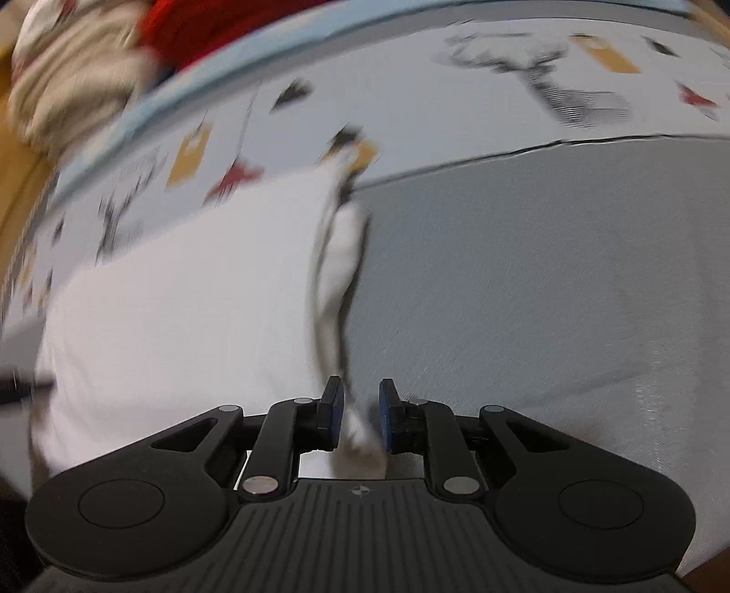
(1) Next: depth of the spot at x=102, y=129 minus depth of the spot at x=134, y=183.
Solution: 199 mm.
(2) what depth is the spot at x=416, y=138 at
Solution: 291 mm, roughly.
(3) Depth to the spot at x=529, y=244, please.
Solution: Depth: 217 mm.
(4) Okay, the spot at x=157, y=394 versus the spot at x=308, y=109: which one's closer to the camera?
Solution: The spot at x=157, y=394, it seems.
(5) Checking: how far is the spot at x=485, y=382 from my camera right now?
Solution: Maybe 192 mm.
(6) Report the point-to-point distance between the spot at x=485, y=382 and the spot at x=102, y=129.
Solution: Somewhere around 1071 mm.
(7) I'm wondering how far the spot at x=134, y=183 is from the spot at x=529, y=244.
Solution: The distance is about 574 mm.
